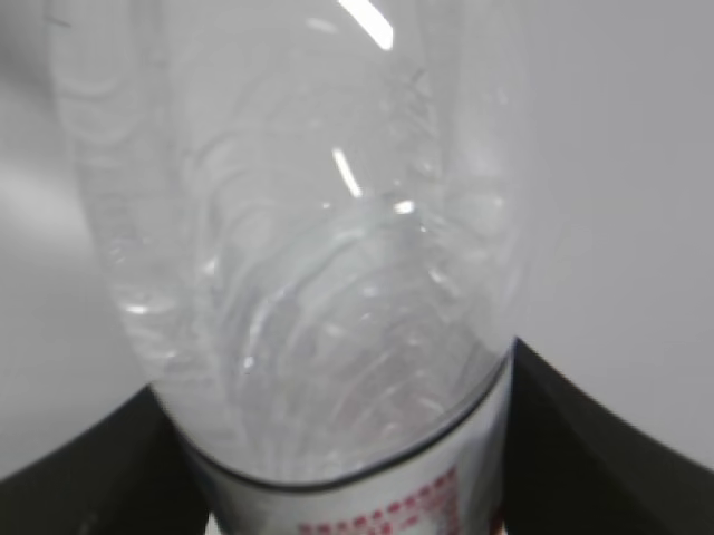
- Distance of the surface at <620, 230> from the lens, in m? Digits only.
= 0.307
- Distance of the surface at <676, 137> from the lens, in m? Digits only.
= 0.302
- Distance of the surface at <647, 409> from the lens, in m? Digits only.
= 0.290
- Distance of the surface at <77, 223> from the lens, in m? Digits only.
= 0.226
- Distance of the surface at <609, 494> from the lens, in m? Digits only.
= 0.064
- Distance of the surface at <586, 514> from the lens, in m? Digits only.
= 0.071
